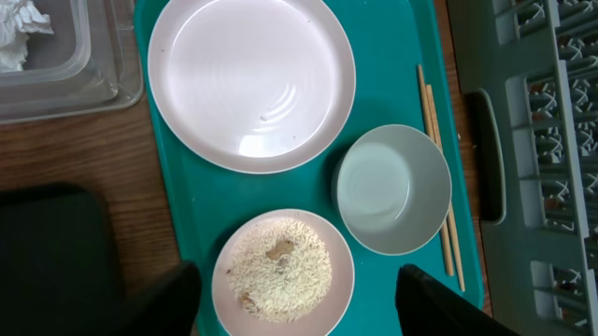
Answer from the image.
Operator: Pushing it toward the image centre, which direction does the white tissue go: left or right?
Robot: right
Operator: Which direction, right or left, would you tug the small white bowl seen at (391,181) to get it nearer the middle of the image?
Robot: left
